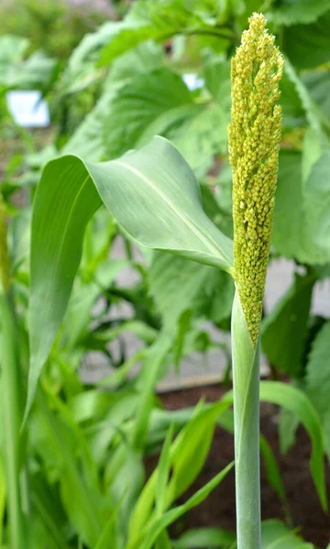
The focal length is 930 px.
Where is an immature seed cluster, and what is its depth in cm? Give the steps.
Position in the image: (253, 162)
Edges: (253, 340), (258, 14)
Apparent size = sqrt((258 - 253)**2 + (340 - 14)**2) = 326 px
Physical size ~ 21.6 cm
Distance from the camera = focal length * physical size / apparent size = 930 * 21.6 / 326 = 61.6 cm
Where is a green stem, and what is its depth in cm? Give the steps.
Position in the image: (247, 431)
Edges: (236, 294), (250, 548)
Apparent size = sqrt((250 - 236)**2 + (548 - 294)**2) = 254 px
Physical size ~ 18.5 cm
Distance from the camera = focal length * physical size / apparent size = 930 * 18.5 / 254 = 67.7 cm
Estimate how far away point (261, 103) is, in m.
0.603
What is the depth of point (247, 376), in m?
0.658
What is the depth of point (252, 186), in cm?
61.8
